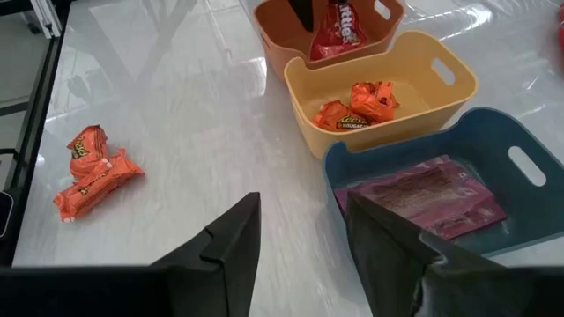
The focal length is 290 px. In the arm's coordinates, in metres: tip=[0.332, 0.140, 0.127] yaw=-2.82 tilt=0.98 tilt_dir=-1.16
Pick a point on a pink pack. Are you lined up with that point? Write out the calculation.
Pink pack: at (426, 198)
Going straight down, the gripper lands at: (316, 281)
Error right in the picture ≈ 0.094 m
Error up in the picture ≈ 0.059 m
Picture right, in the arm's axes = (cos(yaw), sin(yaw)) = (cos(-2.82), sin(-2.82)) = (-0.949, -0.316)
Picture up, in the arm's axes = (-sin(yaw), cos(yaw)) = (0.316, -0.949)
Move = error right × picture right + error up × picture up = 0.094 × (-0.949, -0.316) + 0.059 × (0.316, -0.949) = (-0.071, -0.086) m
New position = tip + move = (0.332, 0.140) + (-0.071, -0.086) = (0.261, 0.054) m
Length of the move = √((-0.071)² + (-0.086)²) = 0.112 m
Lined up (within 0.02 m)? 0.112 ≥ 0.02, so no
